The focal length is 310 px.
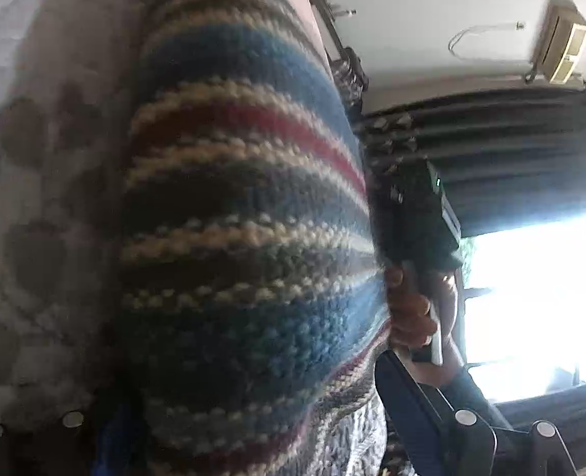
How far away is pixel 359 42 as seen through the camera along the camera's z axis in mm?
1847

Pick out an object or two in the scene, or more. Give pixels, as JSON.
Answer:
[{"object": "striped knitted garment", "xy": [249, 249]}]

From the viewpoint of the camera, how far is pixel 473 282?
7.534 ft

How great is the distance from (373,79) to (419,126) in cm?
52.8

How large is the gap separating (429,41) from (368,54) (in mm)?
490

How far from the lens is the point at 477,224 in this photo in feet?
6.76

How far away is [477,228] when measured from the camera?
2.06m

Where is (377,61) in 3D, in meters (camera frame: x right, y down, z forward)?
(0.662, -1.357, 2.068)

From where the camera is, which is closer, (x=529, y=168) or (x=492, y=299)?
(x=529, y=168)

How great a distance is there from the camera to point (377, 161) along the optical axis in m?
2.41

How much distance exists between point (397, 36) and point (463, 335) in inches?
91.52

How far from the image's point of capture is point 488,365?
7.268ft

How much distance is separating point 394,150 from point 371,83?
0.60m

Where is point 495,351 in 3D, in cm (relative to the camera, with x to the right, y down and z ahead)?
(181.1, 93.2, 221.2)

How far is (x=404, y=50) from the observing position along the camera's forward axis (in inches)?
76.17

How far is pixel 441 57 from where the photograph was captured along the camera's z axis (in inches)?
78.13

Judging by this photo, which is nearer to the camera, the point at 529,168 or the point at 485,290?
the point at 529,168
